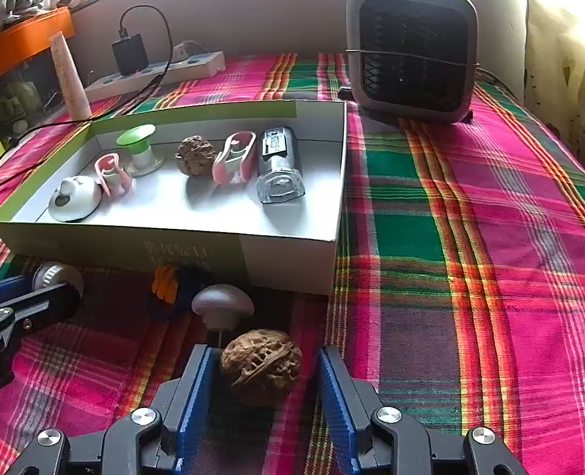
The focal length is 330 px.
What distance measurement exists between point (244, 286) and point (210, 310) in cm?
2.9

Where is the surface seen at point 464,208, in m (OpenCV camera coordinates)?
(0.112, -0.021, 0.189)

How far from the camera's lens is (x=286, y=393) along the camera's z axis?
0.105 metres

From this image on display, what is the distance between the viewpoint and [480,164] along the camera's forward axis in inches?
8.96

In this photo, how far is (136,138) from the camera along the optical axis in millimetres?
220

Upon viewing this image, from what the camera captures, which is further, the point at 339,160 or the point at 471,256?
the point at 339,160

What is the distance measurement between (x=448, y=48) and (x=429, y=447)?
0.281 m

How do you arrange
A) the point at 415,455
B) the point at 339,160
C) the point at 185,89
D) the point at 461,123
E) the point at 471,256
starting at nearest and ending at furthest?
the point at 415,455
the point at 471,256
the point at 339,160
the point at 461,123
the point at 185,89

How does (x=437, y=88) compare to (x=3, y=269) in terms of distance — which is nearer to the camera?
(x=3, y=269)

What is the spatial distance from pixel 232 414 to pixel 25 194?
23.4 cm

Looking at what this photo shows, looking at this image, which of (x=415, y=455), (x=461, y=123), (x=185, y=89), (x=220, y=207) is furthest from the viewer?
(x=185, y=89)

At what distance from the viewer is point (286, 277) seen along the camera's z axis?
14.0cm

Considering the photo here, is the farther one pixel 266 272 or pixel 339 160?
pixel 339 160

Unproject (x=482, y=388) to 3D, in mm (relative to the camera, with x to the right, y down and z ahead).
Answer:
(82, 60, 109)

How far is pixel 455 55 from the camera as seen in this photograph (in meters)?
0.220

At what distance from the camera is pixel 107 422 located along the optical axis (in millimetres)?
105

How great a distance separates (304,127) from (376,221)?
0.102 m

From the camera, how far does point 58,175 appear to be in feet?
0.750

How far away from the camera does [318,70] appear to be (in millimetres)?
411

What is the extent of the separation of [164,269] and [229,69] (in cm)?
41.3

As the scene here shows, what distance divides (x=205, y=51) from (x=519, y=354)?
0.604 m

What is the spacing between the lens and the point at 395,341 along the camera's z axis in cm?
13.0

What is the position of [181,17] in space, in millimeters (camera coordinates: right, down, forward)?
(-198, -433, 494)
